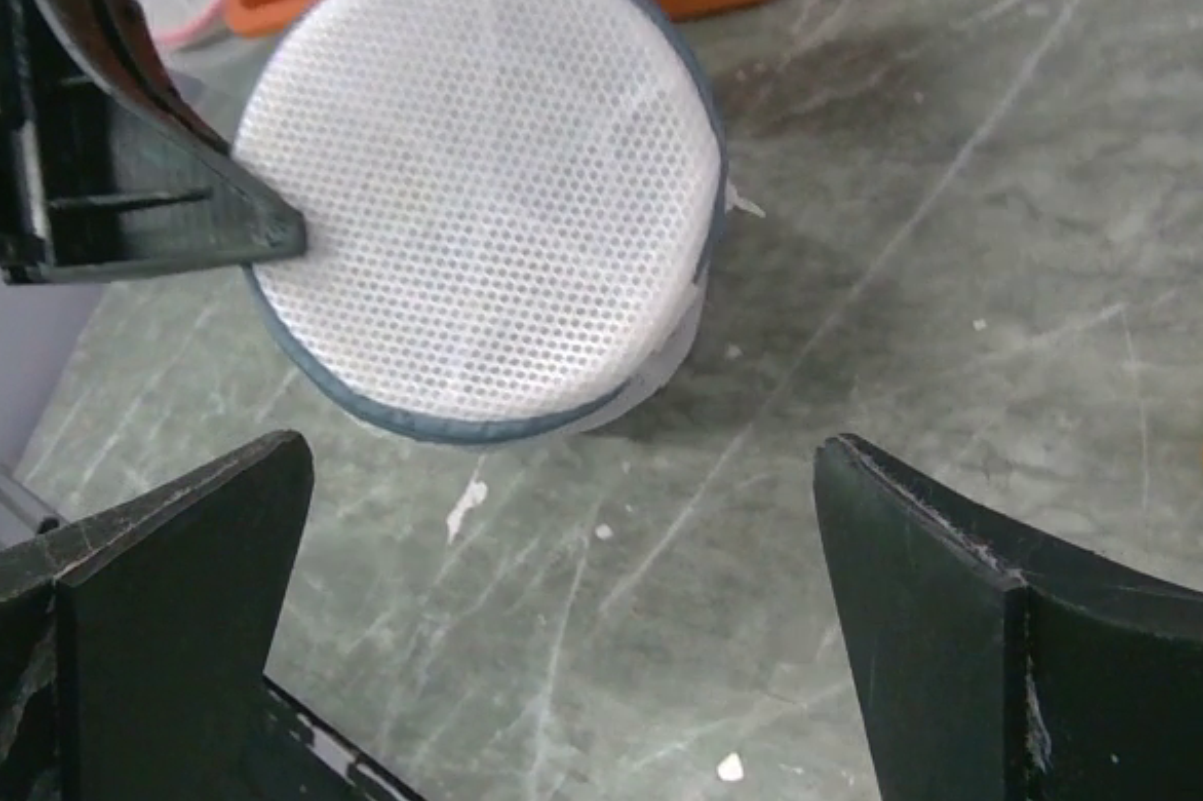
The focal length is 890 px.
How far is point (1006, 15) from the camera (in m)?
0.363
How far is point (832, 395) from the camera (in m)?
0.345
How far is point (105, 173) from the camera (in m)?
0.285
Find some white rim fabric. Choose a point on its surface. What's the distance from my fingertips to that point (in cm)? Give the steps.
Where the fingertips would meet: pixel (560, 449), depth ≈ 14.9 cm
White rim fabric: pixel (479, 124), depth ≈ 27.8 cm
Forward = object depth - fingertip depth = 27.8 - 14.9 = 12.9 cm
Right of the fingertips ≈ -3.0 cm
Down from the fingertips ≈ -8.5 cm
Straight-line distance = √(forward² + right² + down²) = √(12.9² + (-3.0)² + (-8.5)²) = 15.7 cm
